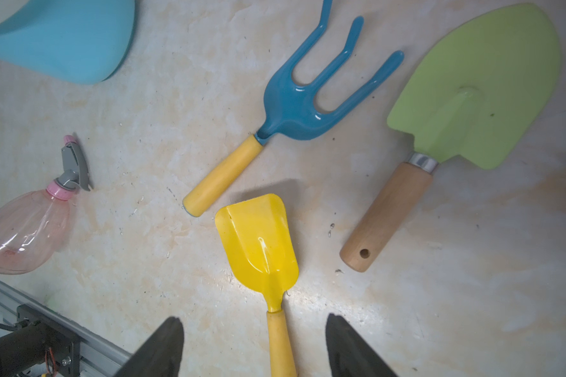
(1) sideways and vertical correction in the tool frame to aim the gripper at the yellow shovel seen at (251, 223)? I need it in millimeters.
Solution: 4 mm to the left / 22 mm down
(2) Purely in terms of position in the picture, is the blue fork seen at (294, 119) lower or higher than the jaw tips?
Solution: higher
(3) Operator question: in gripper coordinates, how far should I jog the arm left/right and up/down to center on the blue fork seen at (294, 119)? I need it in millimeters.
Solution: 33 mm to the right / 60 mm up
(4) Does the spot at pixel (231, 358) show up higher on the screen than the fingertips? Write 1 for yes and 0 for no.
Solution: 0
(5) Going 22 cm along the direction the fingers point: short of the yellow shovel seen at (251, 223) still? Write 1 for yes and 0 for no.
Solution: 0
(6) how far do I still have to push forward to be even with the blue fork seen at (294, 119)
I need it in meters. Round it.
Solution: 0.13 m
